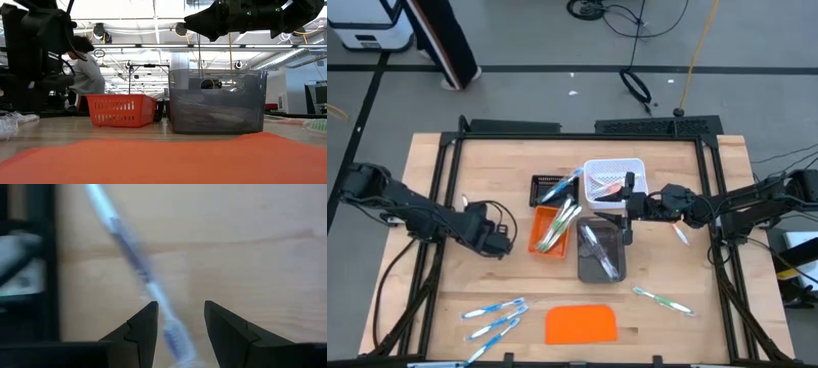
**Question:** Estimate how far from the lens the blue toothbrush at (139, 262) is. (in inches) Round it.
**Answer:** 6 inches

**Question:** So is the blue toothbrush at (139, 262) left of the fingers, or right of them?
**Answer:** left

